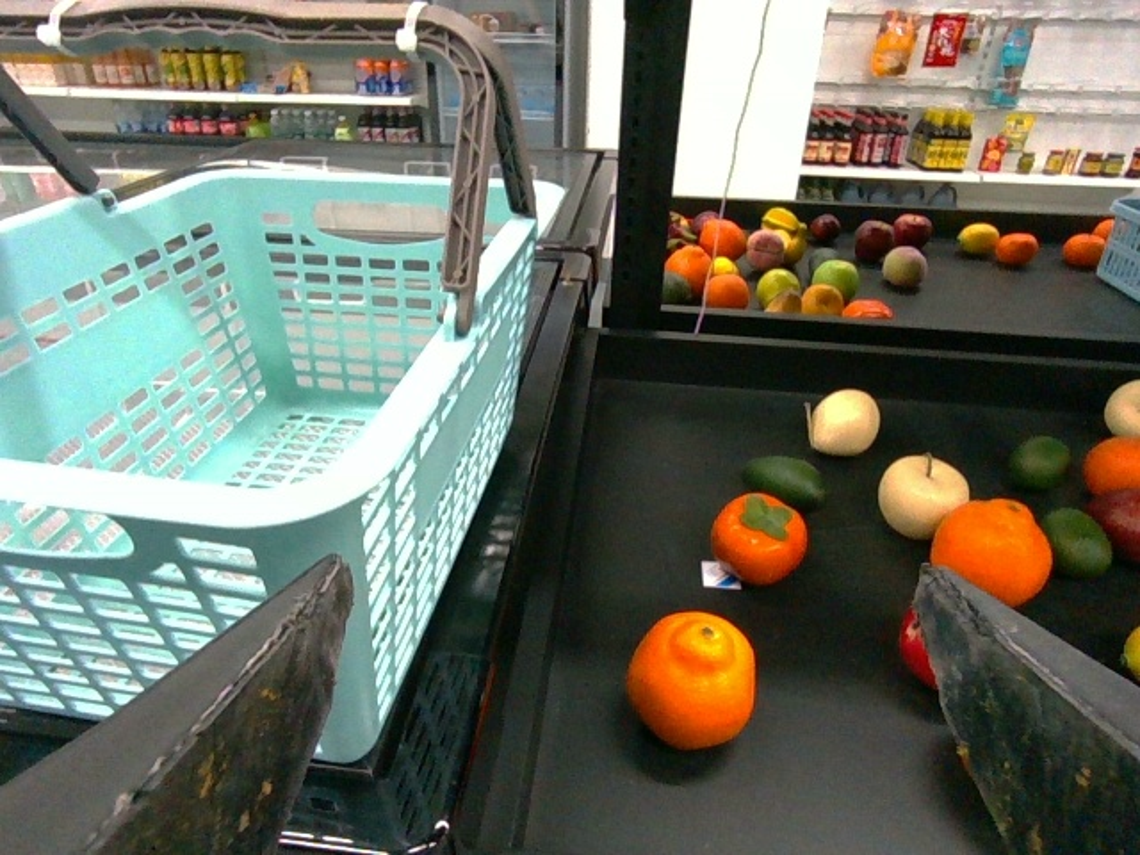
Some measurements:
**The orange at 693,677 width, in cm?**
Approximately 9 cm.

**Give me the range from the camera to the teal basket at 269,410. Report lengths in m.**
The teal basket at 269,410 sits about 0.56 m away.

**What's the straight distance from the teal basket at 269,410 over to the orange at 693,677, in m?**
The distance is about 0.38 m.

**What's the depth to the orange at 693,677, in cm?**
49 cm, roughly.

